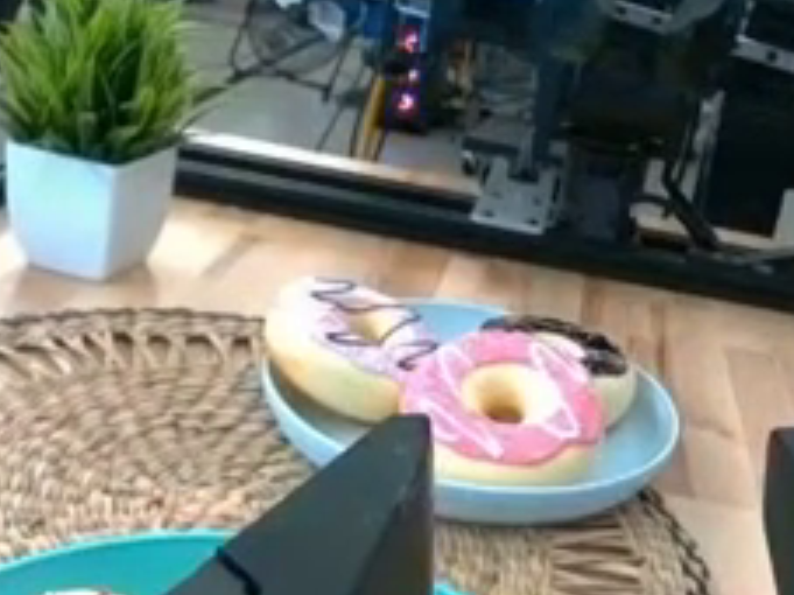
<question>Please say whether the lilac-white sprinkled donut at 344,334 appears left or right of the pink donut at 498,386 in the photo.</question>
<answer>Left</answer>
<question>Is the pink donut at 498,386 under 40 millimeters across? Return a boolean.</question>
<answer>False</answer>
